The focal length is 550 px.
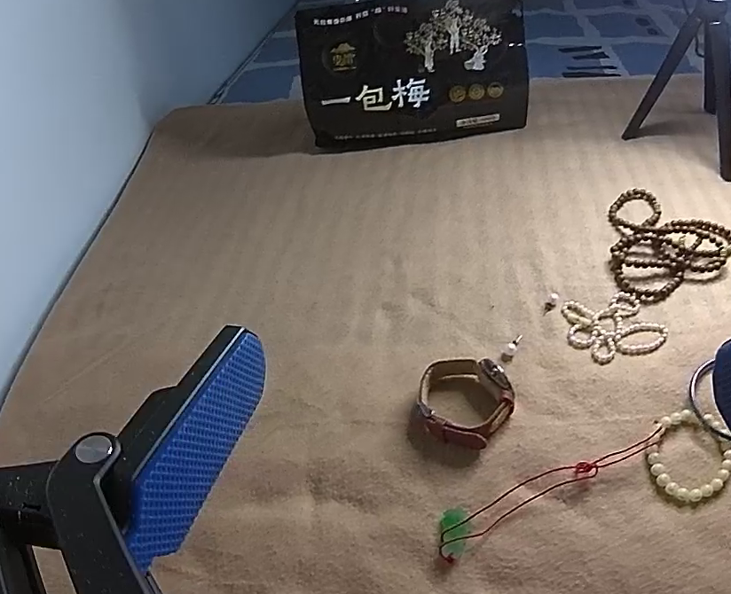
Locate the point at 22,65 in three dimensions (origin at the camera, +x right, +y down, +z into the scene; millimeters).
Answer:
(-342, -190, 414)

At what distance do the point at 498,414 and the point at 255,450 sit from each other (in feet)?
0.514

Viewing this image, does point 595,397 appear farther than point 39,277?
No

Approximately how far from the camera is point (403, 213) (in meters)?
0.484

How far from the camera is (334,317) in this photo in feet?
1.357

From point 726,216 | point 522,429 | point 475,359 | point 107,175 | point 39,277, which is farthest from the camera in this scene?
point 107,175

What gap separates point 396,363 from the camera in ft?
1.234

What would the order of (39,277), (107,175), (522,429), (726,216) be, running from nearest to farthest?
(522,429), (726,216), (39,277), (107,175)

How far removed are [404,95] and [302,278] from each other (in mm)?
223

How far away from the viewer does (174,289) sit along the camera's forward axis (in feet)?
1.526

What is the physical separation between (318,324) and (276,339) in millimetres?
34

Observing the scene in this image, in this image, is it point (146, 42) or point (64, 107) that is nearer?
point (64, 107)

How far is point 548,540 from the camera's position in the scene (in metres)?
0.270

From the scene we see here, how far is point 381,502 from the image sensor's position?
1.013ft

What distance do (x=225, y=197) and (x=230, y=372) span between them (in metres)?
0.473

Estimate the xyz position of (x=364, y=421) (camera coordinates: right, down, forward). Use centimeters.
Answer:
(-0.3, 8.1, 34.9)

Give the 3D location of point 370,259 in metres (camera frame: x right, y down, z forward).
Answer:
(0.004, -0.031, 0.452)

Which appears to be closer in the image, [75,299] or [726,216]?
[726,216]

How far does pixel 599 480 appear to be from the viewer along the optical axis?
0.935 feet

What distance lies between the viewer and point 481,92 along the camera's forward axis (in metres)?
0.521

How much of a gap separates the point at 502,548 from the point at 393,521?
0.063 meters

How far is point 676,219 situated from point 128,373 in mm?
473

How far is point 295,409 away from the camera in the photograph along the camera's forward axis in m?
0.365
